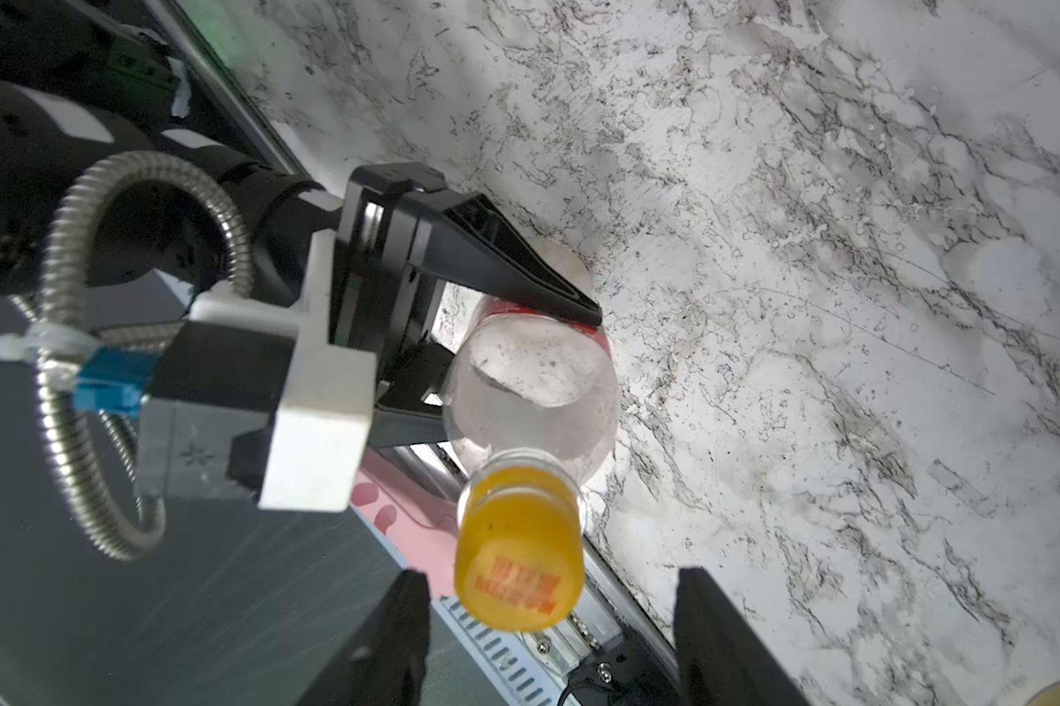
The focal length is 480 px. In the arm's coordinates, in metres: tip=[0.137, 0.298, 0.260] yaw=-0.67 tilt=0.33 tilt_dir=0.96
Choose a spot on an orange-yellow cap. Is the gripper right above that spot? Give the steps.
Orange-yellow cap: at (521, 566)
Where the gripper would land: (562, 589)
Offset right in the picture ≈ -0.008 m
Offset up in the picture ≈ 0.005 m
Picture right, in the arm's axes = (cos(yaw), sin(yaw)) = (cos(-0.67), sin(-0.67)) = (0.784, -0.621)
Picture up, in the arm's axes = (-sin(yaw), cos(yaw)) = (0.621, 0.784)
Move = offset right × picture right + offset up × picture up = -0.008 × (0.784, -0.621) + 0.005 × (0.621, 0.784) = (-0.003, 0.009) m
Goal = tip + move = (0.137, 0.298) + (-0.003, 0.009) = (0.134, 0.307) m
Length of the move = √((-0.003)² + 0.009²) = 0.009 m
Lined up (within 0.02 m)? 0.009 < 0.02, so yes
